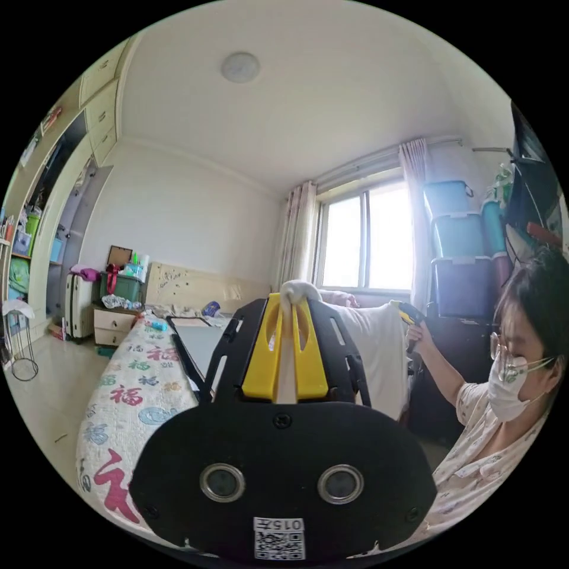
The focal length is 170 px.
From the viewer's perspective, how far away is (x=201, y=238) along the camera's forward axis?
11.080 ft

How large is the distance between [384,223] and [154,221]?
472.2cm

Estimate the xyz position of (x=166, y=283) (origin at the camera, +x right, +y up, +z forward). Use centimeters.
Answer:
(-241.4, 17.2, 284.3)

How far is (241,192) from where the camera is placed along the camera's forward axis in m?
3.92

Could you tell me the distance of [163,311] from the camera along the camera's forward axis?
225.8 centimetres

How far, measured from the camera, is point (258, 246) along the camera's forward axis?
4242 mm

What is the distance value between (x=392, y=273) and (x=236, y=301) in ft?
11.09

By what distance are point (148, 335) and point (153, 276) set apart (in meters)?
2.02

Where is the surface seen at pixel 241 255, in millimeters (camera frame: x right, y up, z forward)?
(-1118, 885, 3971)

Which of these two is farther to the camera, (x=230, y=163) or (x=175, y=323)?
(x=230, y=163)

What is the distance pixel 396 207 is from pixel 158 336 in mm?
4199

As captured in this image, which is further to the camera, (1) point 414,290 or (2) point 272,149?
(2) point 272,149

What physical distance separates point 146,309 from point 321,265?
12.123 feet

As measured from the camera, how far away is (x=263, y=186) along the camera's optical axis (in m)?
4.23

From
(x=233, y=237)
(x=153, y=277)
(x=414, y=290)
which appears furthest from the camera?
(x=233, y=237)

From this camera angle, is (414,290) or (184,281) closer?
(414,290)

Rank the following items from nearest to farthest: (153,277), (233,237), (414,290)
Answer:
(414,290) → (153,277) → (233,237)

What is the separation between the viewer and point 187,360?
39.31 inches

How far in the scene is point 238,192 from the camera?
386.9 centimetres

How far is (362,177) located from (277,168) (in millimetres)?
2062

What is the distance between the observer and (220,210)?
3.62 meters

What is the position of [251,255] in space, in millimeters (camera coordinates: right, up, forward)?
(-897, 929, 4133)

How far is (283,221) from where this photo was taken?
4.42m
